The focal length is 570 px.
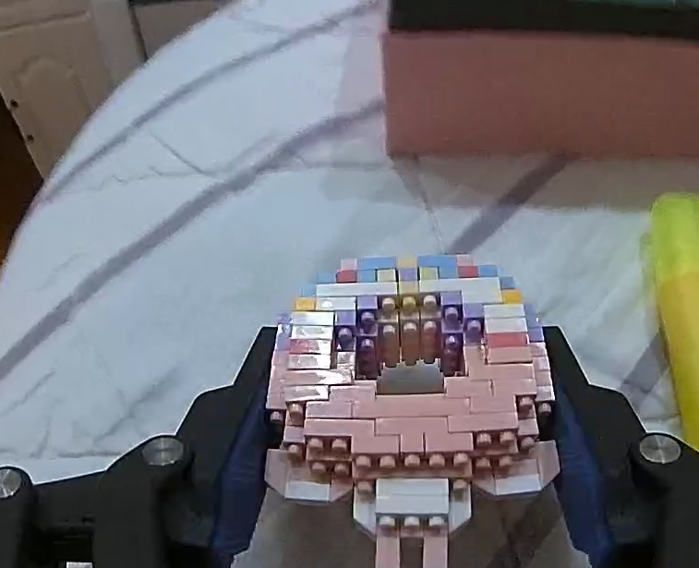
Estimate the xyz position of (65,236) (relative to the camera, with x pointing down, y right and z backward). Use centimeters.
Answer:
(-1.2, -9.1, -16.6)

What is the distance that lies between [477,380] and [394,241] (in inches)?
2.72

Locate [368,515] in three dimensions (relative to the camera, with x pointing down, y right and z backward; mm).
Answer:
(38, 2, -88)

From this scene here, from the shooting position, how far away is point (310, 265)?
153mm

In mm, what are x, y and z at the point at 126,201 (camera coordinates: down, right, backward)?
(-24, -72, -173)

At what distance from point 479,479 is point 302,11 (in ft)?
0.76

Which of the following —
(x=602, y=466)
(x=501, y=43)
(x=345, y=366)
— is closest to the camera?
(x=602, y=466)

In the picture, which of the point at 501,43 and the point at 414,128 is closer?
the point at 501,43

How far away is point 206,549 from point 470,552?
57 millimetres

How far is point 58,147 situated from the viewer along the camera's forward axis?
1088mm

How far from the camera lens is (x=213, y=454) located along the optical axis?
3.25 inches

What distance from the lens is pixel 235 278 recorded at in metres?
0.15

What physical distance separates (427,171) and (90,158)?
12.2 cm

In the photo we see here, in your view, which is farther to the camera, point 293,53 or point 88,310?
point 293,53

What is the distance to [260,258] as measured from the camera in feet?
0.51

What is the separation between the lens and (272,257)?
6.10 inches

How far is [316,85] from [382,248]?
0.281 feet

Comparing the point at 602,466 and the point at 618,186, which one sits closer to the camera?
the point at 602,466

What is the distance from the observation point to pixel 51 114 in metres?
1.02

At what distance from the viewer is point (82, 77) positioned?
947mm

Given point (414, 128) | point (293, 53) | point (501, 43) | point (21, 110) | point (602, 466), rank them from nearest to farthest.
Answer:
point (602, 466), point (501, 43), point (414, 128), point (293, 53), point (21, 110)

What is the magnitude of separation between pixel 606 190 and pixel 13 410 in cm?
18.3

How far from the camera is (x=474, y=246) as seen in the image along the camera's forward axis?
0.502ft
